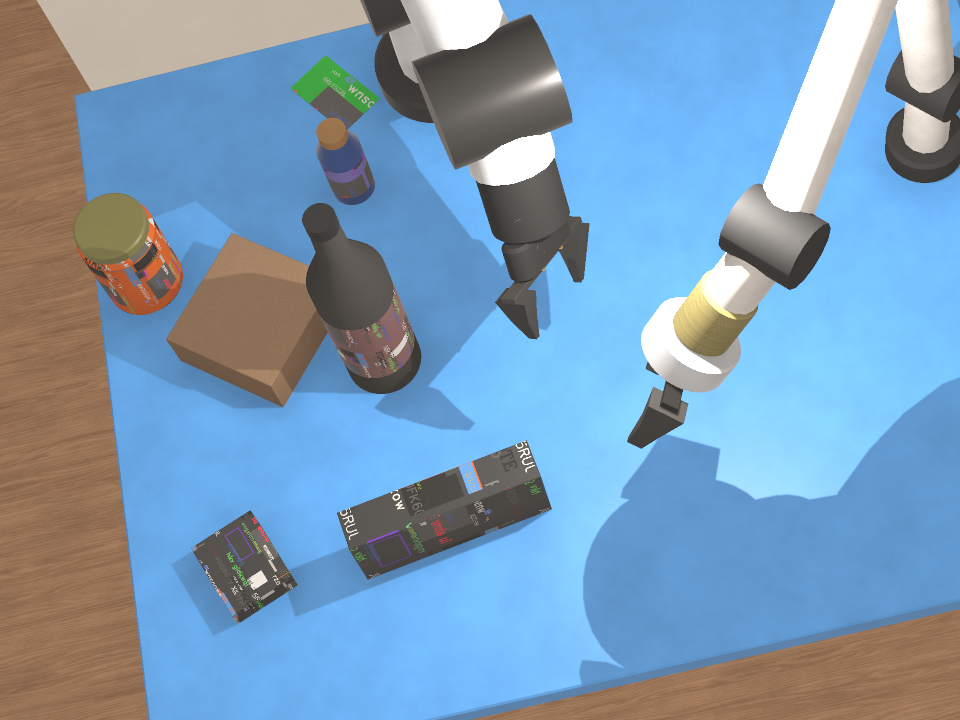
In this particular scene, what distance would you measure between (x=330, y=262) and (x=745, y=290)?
41.0 centimetres

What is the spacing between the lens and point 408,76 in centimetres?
213.5

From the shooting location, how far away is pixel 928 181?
203.0 centimetres

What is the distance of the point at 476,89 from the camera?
1.68m

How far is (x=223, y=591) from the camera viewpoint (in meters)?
1.94

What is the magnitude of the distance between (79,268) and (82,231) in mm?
1190

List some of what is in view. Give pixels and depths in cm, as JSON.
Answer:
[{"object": "card", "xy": [335, 92], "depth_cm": 218.5}]

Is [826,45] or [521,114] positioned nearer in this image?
[826,45]

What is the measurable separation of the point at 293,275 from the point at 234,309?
0.07 metres

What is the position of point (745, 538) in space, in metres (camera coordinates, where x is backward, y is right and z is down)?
(-1.912, 0.250, 0.168)

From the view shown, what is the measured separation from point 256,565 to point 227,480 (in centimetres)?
11.0

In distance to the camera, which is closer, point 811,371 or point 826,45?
point 826,45

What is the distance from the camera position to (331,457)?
2009 mm

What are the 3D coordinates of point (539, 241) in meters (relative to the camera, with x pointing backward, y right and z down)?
(-1.789, 0.052, -0.104)

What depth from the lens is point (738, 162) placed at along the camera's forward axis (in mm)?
2078

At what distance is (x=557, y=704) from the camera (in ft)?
9.11

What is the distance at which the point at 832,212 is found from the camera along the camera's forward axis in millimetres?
2039

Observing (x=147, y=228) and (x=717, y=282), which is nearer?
(x=717, y=282)
